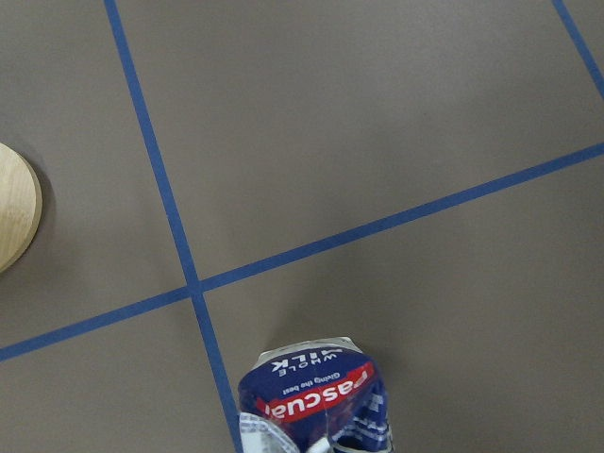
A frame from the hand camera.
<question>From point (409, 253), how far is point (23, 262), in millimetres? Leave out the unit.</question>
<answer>318</answer>
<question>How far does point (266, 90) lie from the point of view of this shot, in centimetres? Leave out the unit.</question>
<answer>39.0</answer>
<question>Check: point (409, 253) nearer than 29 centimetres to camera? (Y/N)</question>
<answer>N</answer>
